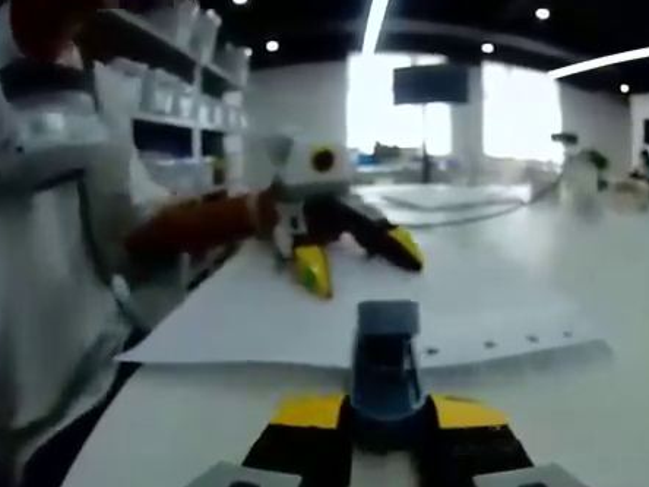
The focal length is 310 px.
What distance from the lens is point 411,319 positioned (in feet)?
0.378

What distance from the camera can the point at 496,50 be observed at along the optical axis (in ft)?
12.126

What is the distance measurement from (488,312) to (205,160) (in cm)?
264.9

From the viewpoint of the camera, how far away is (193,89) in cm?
205.0

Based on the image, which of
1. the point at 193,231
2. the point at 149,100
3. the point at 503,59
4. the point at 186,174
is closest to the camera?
the point at 193,231

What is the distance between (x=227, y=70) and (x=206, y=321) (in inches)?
143.32

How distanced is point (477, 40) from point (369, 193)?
4262 mm

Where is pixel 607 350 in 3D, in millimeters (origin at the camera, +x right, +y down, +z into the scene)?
(159, 62, 115)

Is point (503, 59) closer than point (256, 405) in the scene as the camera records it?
No

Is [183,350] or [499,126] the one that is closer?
[183,350]

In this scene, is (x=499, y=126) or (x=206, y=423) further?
(x=499, y=126)

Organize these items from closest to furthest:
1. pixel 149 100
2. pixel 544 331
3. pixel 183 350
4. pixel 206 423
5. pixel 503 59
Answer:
1. pixel 206 423
2. pixel 544 331
3. pixel 183 350
4. pixel 149 100
5. pixel 503 59

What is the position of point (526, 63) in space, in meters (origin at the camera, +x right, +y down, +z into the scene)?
(3.131, -3.056, 3.659)

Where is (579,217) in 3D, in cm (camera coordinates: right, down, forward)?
(48.2, -5.8, 44.7)

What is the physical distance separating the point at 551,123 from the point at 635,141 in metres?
1.845

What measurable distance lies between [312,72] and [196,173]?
112.71 inches

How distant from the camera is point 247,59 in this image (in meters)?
3.248

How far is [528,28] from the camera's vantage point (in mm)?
2833

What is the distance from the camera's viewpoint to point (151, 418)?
0.386 feet

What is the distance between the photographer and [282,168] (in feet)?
1.033

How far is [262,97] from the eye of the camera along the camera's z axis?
4349 mm

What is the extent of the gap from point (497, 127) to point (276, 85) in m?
3.454

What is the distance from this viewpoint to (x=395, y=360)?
0.115m
